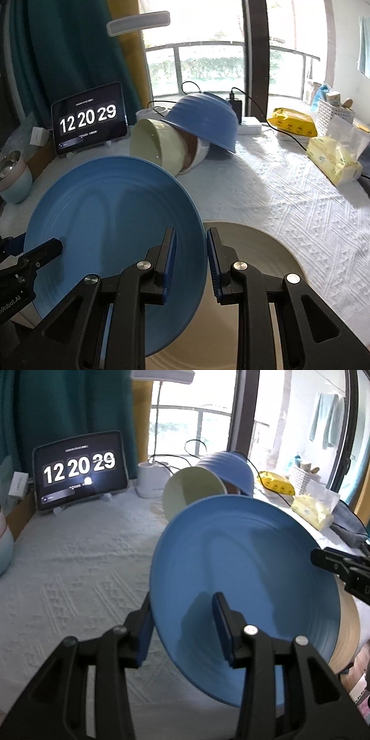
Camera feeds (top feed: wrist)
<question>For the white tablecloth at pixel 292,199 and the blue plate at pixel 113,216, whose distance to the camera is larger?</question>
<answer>Given the white tablecloth at pixel 292,199 and the blue plate at pixel 113,216, the farther one from the lens is the white tablecloth.</answer>
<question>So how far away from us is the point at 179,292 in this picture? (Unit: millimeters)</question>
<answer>The point at 179,292 appears at a camera distance of 113 millimeters.</answer>
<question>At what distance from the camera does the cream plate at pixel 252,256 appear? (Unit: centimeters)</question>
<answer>Relative to the camera, the cream plate at pixel 252,256 sits at a depth of 17.7 centimeters.</answer>
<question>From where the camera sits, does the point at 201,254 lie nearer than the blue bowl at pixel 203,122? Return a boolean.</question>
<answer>True</answer>
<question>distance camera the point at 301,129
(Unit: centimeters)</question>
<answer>In this image, the depth of the point at 301,129 is roughly 36.2 centimeters.</answer>
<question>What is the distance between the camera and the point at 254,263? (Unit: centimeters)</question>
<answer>The point at 254,263 lies at roughly 17.3 centimeters from the camera.</answer>
